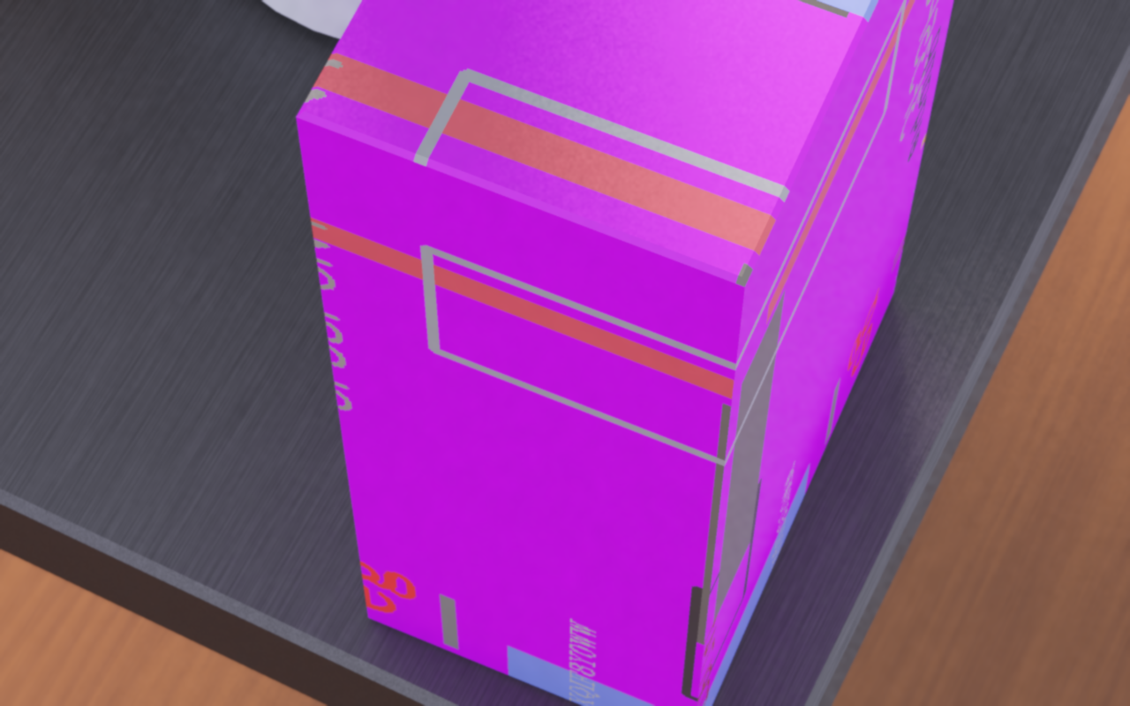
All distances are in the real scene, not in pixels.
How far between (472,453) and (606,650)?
0.205 feet

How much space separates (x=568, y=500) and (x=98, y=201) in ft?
0.532

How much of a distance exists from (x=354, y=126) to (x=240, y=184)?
0.199 metres

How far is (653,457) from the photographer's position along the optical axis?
441mm

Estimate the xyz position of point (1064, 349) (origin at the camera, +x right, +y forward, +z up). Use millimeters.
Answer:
(264, 1600, 2)

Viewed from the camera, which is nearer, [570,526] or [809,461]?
[570,526]

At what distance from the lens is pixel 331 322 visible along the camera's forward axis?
1.470 ft

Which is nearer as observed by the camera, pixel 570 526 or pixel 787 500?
pixel 570 526

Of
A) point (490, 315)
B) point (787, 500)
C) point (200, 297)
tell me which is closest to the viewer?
point (490, 315)

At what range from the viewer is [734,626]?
52.8cm

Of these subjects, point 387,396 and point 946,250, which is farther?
point 946,250

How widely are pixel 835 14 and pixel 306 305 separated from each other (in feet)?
0.652

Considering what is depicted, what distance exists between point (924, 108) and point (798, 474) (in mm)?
70

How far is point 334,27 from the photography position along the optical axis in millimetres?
601

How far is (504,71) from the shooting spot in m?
0.400

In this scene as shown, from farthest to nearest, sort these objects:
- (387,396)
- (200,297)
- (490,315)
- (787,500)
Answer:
1. (200,297)
2. (787,500)
3. (387,396)
4. (490,315)

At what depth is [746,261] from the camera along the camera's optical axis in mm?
387

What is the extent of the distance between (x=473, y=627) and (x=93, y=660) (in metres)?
1.017

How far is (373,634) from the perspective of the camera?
0.549 m

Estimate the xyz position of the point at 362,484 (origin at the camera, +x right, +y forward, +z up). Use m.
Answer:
(-0.033, 0.497, -0.022)

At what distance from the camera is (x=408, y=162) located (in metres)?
0.396

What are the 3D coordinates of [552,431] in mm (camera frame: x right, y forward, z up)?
(-2, 448, -12)

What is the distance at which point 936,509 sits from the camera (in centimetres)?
155.8
